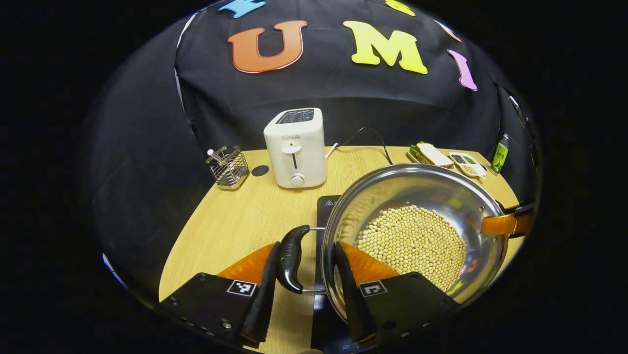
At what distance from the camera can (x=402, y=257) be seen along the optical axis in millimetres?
154

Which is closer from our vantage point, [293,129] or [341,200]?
[341,200]

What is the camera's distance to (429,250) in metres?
0.153

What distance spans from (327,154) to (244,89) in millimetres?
410

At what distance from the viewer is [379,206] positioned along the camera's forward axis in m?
0.214

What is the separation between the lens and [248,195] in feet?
1.141

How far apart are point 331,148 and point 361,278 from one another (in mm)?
464

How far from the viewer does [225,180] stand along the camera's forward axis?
34.5cm

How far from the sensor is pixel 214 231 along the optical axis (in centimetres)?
25.9

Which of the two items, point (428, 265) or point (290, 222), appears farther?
point (290, 222)

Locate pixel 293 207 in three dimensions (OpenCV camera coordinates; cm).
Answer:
(-3.8, 6.5, 31.4)

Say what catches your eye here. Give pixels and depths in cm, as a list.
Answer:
- counter [230, 221]: 28.4 cm
- pot [417, 236]: 17.6 cm

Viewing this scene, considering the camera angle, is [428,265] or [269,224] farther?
[269,224]

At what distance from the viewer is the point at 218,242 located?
0.782 feet

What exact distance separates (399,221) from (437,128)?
0.649 meters

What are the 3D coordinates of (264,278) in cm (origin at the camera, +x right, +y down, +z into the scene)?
(-3.1, 7.4, 8.0)

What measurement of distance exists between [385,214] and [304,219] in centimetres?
14.7

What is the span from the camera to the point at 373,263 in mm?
95
